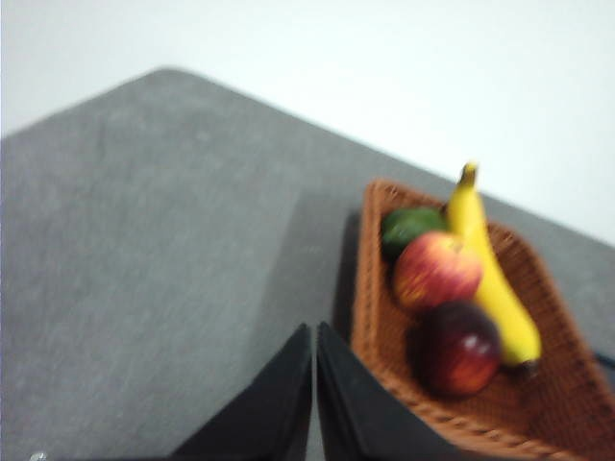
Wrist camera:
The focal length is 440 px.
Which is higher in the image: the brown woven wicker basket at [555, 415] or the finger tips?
In the image, the finger tips appear higher than the brown woven wicker basket at [555, 415].
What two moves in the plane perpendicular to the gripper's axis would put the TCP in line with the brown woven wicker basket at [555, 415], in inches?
In the tool frame, pointing the fingers straight at the brown woven wicker basket at [555, 415] calls for a shift of 6.8 in to the right and 6.5 in down.
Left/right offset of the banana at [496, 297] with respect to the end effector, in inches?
Something like 6.2 in to the right.
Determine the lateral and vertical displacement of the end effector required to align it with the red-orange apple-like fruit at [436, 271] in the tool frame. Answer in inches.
Shift 3.8 in to the right and 3.3 in down.
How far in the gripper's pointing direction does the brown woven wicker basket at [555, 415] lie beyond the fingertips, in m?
0.145 m along the approach axis.
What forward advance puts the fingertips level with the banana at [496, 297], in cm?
Roughly 23.6 cm ahead of the tips.
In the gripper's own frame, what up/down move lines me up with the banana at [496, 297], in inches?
The TCP, moving up or down in the gripper's own frame to center on the banana at [496, 297], needs to go 4.7 in down.
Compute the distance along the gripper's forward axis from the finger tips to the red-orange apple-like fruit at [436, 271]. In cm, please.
About 21.5 cm, forward only.
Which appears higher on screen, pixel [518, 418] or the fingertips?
In the 2D image, the fingertips appear higher than pixel [518, 418].
